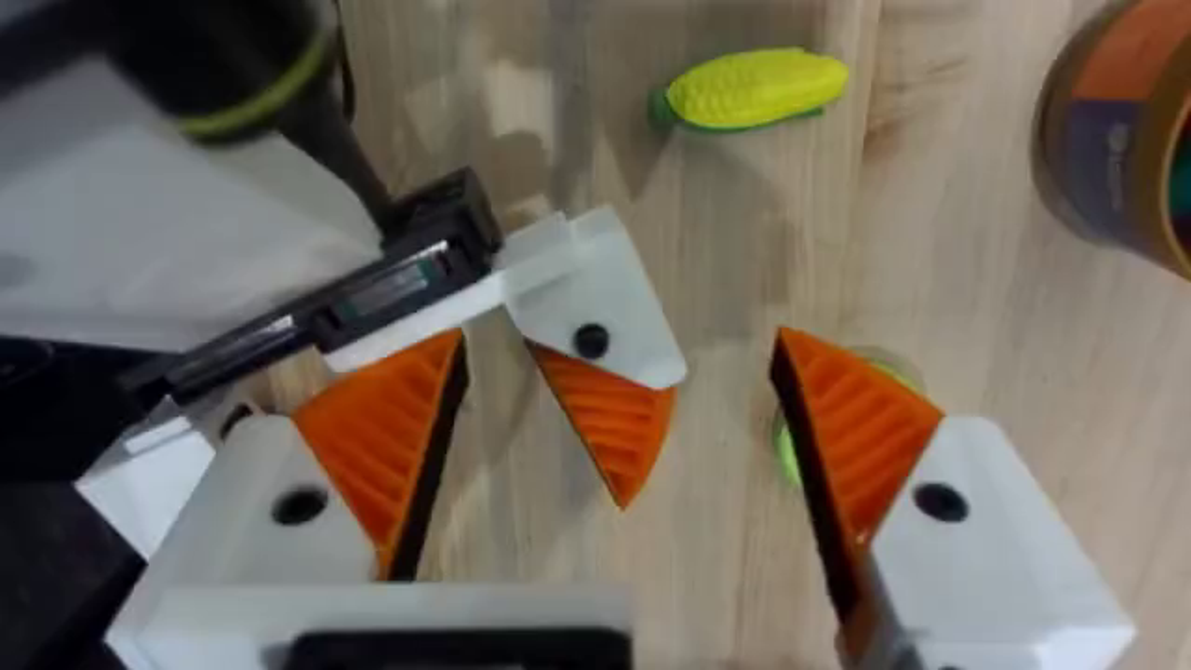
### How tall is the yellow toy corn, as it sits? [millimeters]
About 33 millimetres.

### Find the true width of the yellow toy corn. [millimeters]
About 33 millimetres.

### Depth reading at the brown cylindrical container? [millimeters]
About 276 millimetres.

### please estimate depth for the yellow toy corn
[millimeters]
About 302 millimetres.

